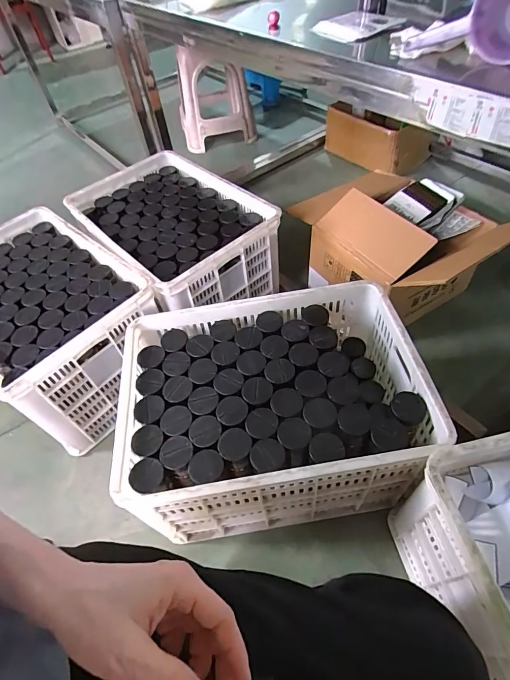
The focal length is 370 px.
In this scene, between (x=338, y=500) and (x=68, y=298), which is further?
(x=68, y=298)

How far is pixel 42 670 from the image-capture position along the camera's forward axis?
271mm

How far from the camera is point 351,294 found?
879mm

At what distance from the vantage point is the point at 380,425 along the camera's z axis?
0.686 m

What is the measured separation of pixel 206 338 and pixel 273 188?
1171 millimetres

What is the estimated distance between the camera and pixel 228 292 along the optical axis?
1.117m

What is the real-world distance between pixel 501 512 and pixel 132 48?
5.468ft

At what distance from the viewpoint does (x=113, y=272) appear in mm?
1042

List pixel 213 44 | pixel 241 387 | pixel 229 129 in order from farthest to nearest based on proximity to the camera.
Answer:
pixel 229 129
pixel 213 44
pixel 241 387

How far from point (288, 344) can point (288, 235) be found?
1.005 m

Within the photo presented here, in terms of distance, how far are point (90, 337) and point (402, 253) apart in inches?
31.20

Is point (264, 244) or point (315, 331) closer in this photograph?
point (315, 331)

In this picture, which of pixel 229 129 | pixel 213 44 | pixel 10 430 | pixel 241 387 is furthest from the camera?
pixel 229 129

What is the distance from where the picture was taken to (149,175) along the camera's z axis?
4.299 ft

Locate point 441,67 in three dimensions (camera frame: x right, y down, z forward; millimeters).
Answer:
(341, -500, 687)

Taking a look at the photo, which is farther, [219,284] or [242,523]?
[219,284]

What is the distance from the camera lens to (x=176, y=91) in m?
2.347

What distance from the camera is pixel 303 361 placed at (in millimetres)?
793

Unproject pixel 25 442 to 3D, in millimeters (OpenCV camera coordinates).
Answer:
(-666, 297, 1088)

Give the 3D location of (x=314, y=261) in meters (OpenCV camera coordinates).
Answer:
(0.187, -0.246, 1.185)

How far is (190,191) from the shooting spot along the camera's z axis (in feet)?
4.062

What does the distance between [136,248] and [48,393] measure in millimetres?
463

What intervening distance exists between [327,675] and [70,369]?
0.768m
